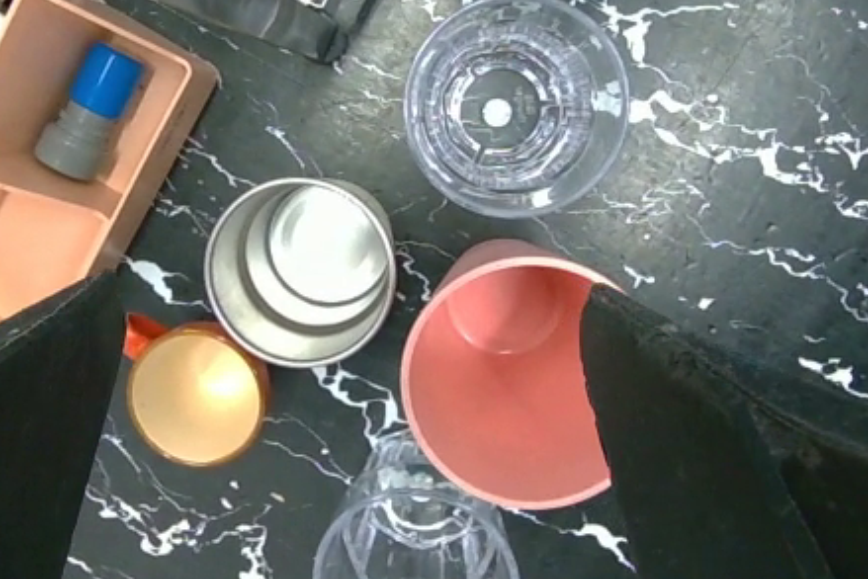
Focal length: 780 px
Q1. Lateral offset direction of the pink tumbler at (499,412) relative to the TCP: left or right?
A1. right

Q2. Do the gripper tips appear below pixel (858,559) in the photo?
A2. no

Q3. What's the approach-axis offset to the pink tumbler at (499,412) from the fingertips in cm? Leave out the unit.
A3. 6.0

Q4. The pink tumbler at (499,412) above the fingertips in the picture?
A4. no

